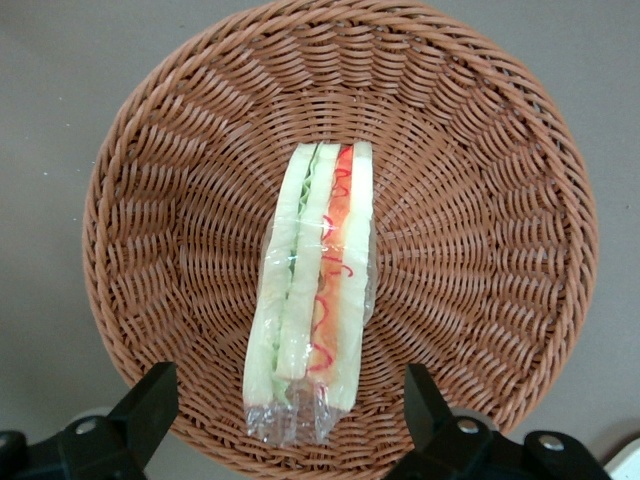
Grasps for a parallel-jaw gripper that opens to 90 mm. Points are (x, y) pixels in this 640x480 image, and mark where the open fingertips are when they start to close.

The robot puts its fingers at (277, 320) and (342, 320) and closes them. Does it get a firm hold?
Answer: No

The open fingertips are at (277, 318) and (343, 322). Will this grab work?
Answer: No

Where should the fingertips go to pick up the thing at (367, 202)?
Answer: [[240, 322], [381, 318]]

